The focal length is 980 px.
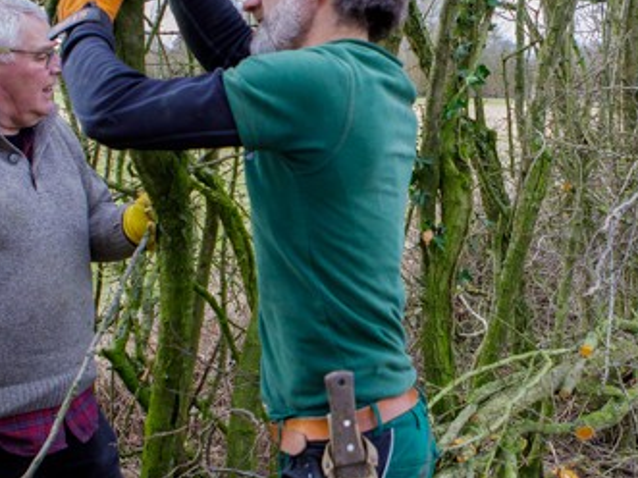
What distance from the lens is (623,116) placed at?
435cm

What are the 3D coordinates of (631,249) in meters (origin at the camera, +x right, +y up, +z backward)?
(1.20, -0.04, -3.66)

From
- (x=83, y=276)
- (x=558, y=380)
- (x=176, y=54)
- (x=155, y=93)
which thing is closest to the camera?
(x=155, y=93)

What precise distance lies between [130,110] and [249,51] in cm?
60

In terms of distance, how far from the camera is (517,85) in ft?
13.0

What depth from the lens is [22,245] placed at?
2.55 m

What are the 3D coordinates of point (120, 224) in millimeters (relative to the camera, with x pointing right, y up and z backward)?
(-533, 44, -2789)

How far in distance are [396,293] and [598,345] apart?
182 cm

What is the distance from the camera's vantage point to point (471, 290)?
391 centimetres

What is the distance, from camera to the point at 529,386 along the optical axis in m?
3.22

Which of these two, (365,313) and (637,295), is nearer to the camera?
(365,313)

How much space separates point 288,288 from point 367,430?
0.33 metres

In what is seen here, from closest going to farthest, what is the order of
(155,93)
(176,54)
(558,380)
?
(155,93) < (558,380) < (176,54)

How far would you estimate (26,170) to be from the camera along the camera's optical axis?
8.55ft

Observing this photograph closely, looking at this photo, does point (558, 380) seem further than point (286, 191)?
Yes

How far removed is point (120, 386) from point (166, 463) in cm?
145

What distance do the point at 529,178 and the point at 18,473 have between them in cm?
181

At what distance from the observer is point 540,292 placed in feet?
13.8

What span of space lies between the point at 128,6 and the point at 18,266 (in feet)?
2.48

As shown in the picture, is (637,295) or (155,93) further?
(637,295)

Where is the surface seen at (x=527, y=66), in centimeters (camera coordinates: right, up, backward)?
(93, 77, -427)

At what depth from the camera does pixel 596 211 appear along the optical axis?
3.91 m

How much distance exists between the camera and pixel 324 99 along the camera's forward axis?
180 cm
